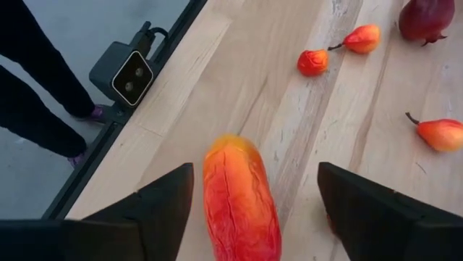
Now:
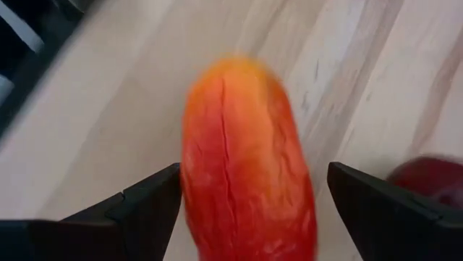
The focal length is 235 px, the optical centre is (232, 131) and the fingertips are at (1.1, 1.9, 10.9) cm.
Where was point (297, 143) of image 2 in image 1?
[266, 184]
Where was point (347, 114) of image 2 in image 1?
[303, 164]
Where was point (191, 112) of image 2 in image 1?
[207, 169]
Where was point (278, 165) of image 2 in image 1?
[255, 196]
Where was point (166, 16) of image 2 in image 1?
[186, 106]
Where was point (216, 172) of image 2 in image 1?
[223, 202]
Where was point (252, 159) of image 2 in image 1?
[241, 194]
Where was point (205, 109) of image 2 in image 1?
[215, 168]
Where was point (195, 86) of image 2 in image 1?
[209, 154]
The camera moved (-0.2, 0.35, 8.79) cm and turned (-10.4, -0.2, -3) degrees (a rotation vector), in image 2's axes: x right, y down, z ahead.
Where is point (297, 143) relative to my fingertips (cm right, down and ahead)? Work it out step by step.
Same point in image 1: (266, 184)
Lens distortion: small
With the camera's turn undone = (266, 184) rotated by (10.4, 0.2, 3) degrees = (264, 142)
Disparity in x = 264 - 297 = -33 px
Pixels from centre = 264 - 232 = 32 px
Depth = (focal length * move right - pixels from centre * move ahead) / disparity = (235 * (-0.2) - 32 * 8.79) / (-33) = (-47 - 281.28) / (-33) = -328.28 / (-33) = 9.9 cm
Right of the camera = (x - centre x) * depth / focal length = (297 - 232) * 9.9 / 235 = 2.7 cm
Down from the camera = (y - centre y) * depth / focal length = (143 - 131) * 9.9 / 235 = 0.5 cm
Offset = (right, down, depth) - fingertips = (2.7, 0.5, 9.9) - (1.1, 1.9, 10.9) = (1.6, -1.4, -1.0) cm
Would closing now pinch that exact spot? maybe
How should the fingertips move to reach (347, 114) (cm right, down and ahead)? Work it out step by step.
Same point in image 1: (303, 164)
Lens distortion: small
With the camera's turn undone = (303, 164) rotated by (10.4, 0.2, 3) degrees = (302, 125)
Disparity in x = 302 - 347 = -45 px
Pixels from centre = 302 - 232 = 70 px
Depth = (focal length * move right - pixels from centre * move ahead) / disparity = (235 * (-0.2) - 70 * 8.79) / (-45) = (-47 - 615.3) / (-45) = -662.3 / (-45) = 14.7 cm
Right of the camera = (x - centre x) * depth / focal length = (347 - 232) * 14.7 / 235 = 7.2 cm
Down from the camera = (y - centre y) * depth / focal length = (114 - 131) * 14.7 / 235 = -1.1 cm
Offset = (right, down, depth) - fingertips = (7.2, -1.1, 14.7) - (1.1, 1.9, 10.9) = (6.1, -3.0, 3.8) cm
Would closing now pinch that exact spot? no
